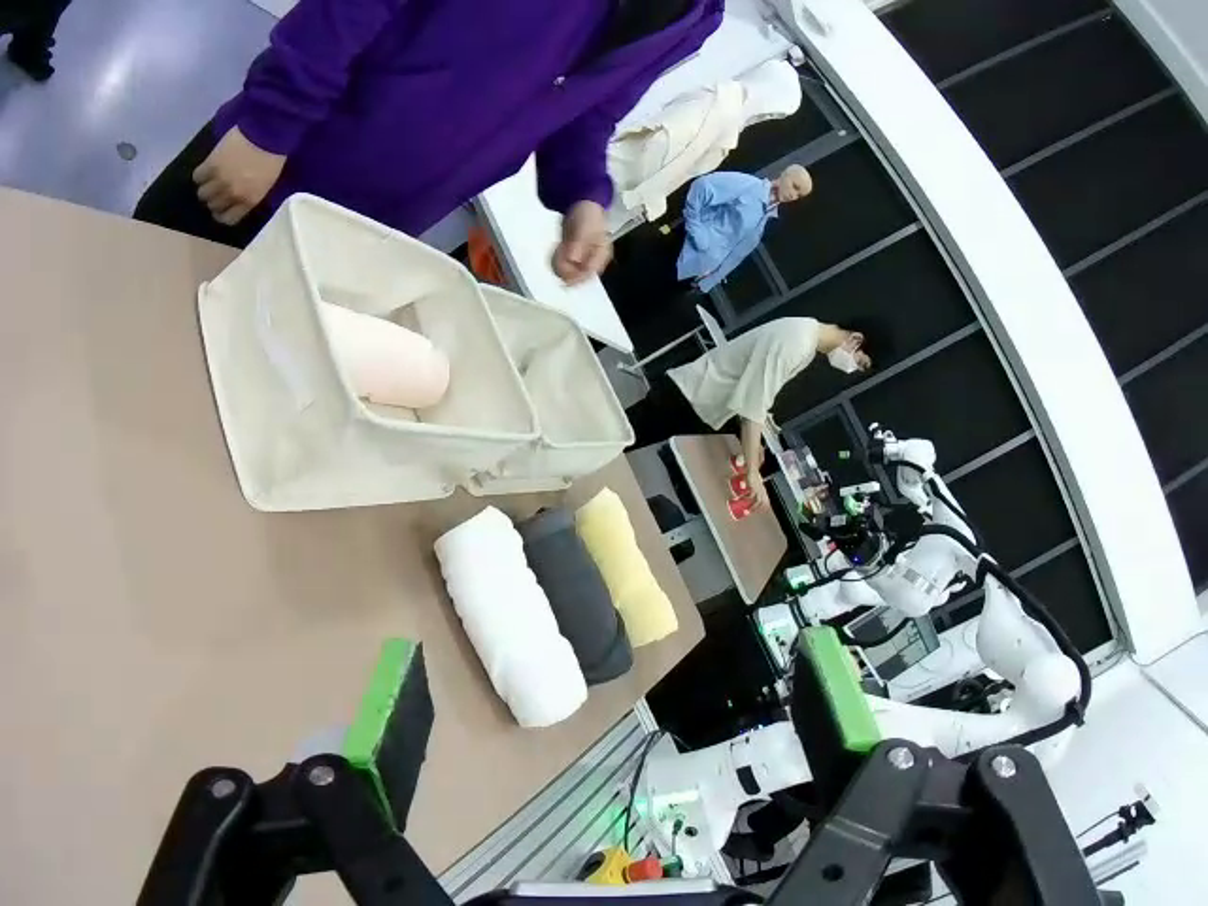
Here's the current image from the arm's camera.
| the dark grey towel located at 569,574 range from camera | 29.7 inches |
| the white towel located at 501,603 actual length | 8.0 inches |
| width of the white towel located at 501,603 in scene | 3.2 inches |
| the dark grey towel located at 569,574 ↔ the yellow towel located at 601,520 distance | 7.0 inches |
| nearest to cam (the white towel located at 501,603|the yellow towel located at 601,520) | The white towel |
